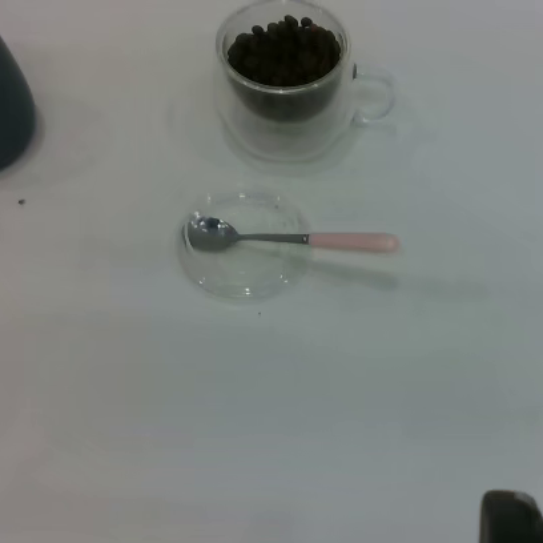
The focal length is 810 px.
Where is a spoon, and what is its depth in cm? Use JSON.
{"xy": [209, 233], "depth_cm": 54.2}
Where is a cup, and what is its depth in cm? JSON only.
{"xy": [280, 123], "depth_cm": 56.2}
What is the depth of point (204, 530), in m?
0.46
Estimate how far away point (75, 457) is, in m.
0.47
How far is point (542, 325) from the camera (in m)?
0.53
